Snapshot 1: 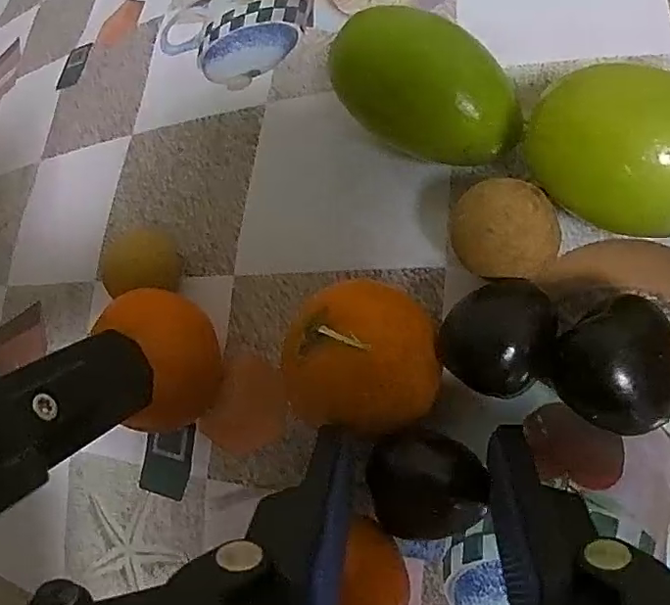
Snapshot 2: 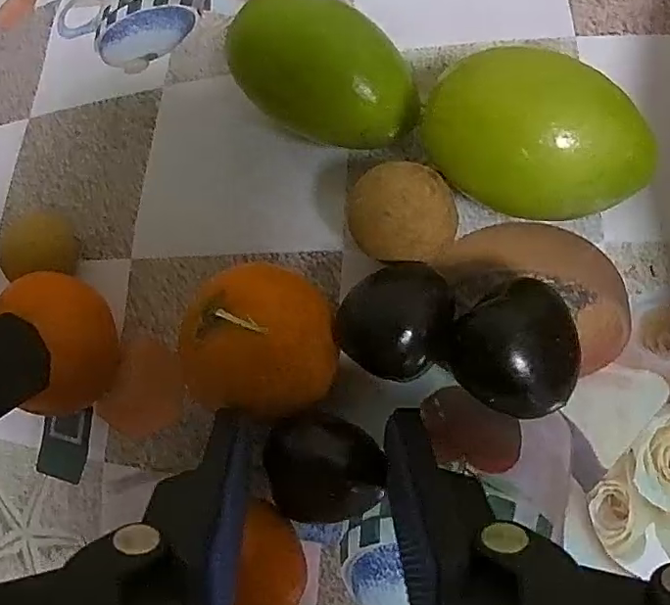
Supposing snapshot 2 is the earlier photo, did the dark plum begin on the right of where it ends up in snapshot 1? no
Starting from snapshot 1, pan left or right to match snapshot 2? right
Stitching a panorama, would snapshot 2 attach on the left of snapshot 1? no
